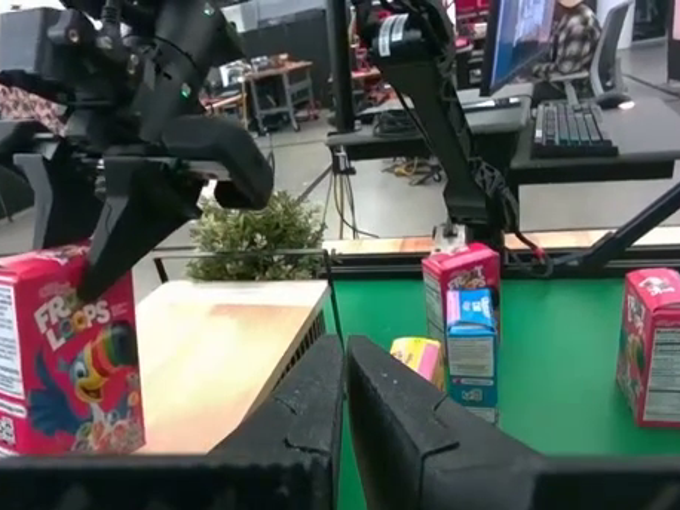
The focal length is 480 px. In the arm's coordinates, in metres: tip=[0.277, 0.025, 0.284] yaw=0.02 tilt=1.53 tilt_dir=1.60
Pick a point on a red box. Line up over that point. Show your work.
Red box: at (52, 343)
Spot straight below the gripper: below the image
Error right in the image: about -0.141 m
Error up in the image: about 0.112 m
Image right, in the arm's axes = (cos(yaw), sin(yaw)) = (cos(0.02), sin(0.02)) = (1.000, 0.020)
Image up, in the arm's axes = (-sin(yaw), cos(yaw)) = (-0.020, 1.000)
Move = error right * image right + error up * image up = -0.141 * (1.000, 0.020) + 0.112 * (-0.020, 1.000) = (-0.143, 0.109) m
Goal = tip + move = (0.277, 0.025) + (-0.143, 0.109) = (0.134, 0.134) m
Length of the move = sqrt((-0.143)^2 + 0.109^2) = 0.180 m
Lined up already (within 0.02 m)? 0.180 >= 0.02, so no
